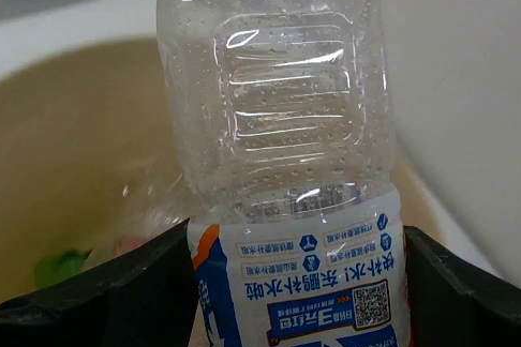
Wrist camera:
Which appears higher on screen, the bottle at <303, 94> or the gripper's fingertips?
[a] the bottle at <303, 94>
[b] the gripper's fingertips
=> a
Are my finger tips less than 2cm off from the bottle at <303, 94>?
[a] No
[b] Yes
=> a
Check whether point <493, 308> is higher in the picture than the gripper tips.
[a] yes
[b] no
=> b
